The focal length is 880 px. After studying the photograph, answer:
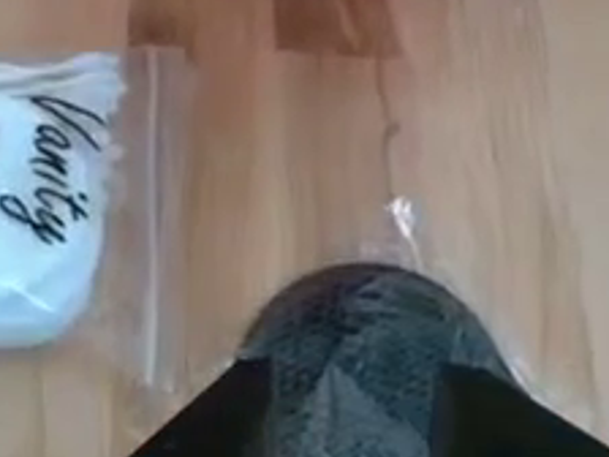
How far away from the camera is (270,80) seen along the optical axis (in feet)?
0.862

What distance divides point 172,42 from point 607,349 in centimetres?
15.3

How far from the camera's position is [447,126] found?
0.881ft

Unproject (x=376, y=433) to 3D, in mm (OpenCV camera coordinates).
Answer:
(18, 51, 219)

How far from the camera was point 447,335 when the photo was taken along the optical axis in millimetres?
233

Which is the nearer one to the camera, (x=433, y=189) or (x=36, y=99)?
(x=36, y=99)

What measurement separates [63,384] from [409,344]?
3.48 inches

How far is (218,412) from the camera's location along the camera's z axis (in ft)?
0.287

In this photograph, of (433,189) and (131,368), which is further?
(433,189)

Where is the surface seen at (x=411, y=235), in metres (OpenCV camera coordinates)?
(0.030, 0.002, 0.253)

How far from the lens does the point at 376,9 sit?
0.916 feet

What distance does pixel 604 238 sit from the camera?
26.4 cm

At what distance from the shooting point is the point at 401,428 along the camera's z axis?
8.67 inches

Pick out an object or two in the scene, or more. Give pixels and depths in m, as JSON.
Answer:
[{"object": "black disc packet", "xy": [354, 387], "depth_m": 0.222}]

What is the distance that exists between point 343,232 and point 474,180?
44 millimetres

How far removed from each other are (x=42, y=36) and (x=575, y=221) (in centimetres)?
16.5

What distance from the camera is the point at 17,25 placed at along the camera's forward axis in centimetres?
25.3
